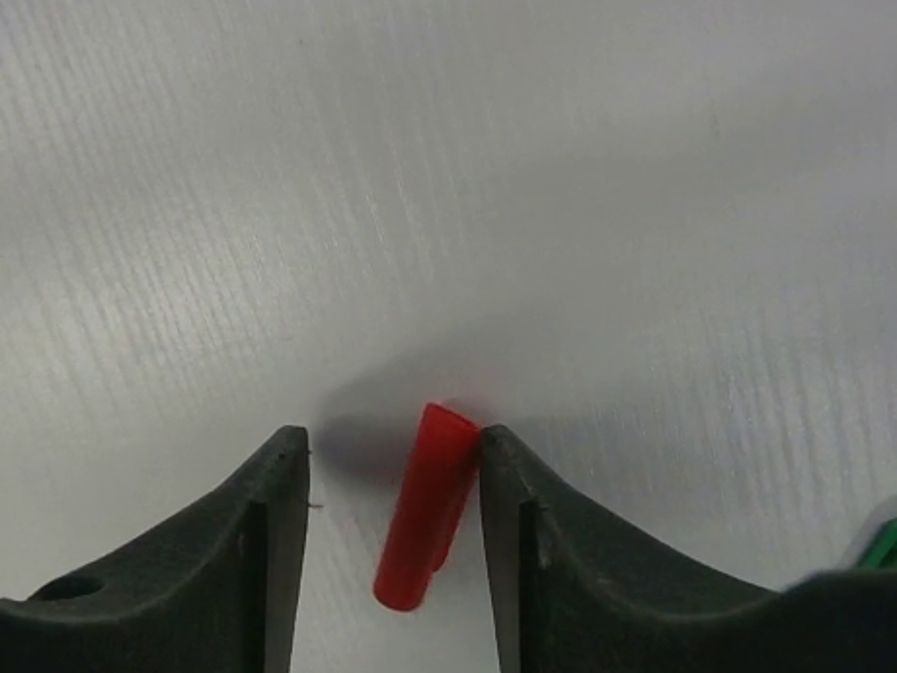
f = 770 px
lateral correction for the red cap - right: 0.9 centimetres
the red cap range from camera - 14.7 centimetres
